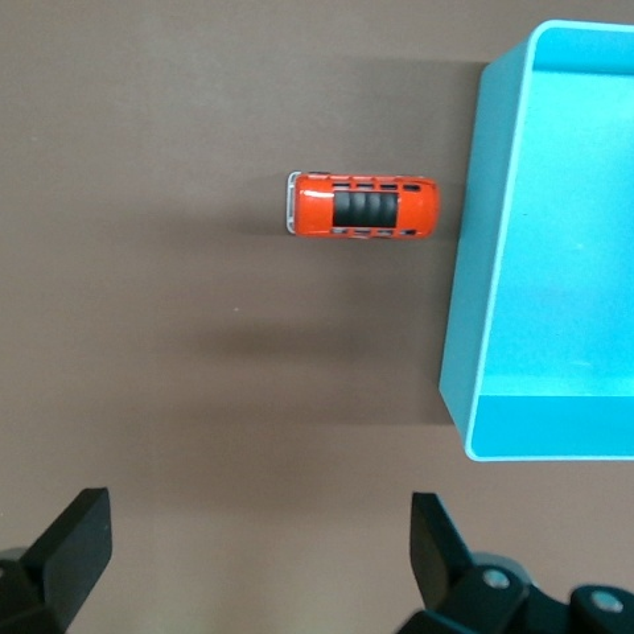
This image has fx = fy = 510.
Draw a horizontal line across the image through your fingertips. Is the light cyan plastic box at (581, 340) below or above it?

The light cyan plastic box at (581, 340) appears above the fingertips in the image.

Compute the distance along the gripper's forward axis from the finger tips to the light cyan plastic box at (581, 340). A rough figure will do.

0.33 meters forward.

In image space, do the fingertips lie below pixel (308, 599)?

No.

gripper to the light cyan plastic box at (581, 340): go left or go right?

Hmm, right.

